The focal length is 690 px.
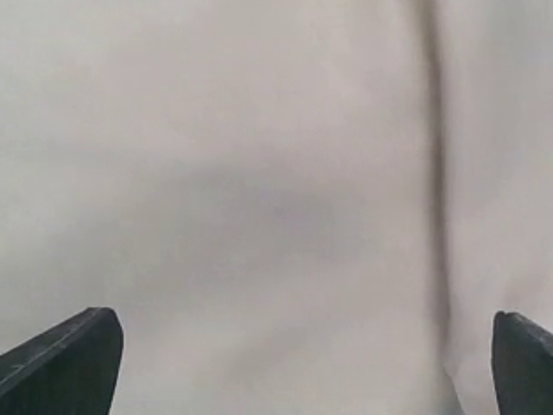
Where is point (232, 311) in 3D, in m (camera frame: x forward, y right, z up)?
(0.265, -0.016, -0.040)

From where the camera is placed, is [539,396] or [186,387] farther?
[186,387]

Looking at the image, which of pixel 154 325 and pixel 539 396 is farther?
pixel 154 325

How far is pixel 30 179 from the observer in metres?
0.25

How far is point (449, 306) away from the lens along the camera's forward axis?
0.886ft

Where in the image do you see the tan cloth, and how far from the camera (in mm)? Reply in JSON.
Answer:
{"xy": [119, 48], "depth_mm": 246}

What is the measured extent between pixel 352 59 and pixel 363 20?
0.047 ft

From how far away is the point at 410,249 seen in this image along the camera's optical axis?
0.27 meters

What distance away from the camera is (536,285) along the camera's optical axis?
27.1 centimetres

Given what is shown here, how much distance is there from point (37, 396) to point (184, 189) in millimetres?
150

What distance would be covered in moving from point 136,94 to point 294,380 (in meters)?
0.12

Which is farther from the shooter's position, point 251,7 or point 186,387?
point 186,387

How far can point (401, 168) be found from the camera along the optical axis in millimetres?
258

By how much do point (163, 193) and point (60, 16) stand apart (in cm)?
7.0

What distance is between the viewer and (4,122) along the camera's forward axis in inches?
9.76

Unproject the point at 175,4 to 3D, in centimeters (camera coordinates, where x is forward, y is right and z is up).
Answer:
(24.4, -3.5, 7.1)

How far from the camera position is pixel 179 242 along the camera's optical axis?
0.26 m

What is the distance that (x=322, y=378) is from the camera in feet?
0.89
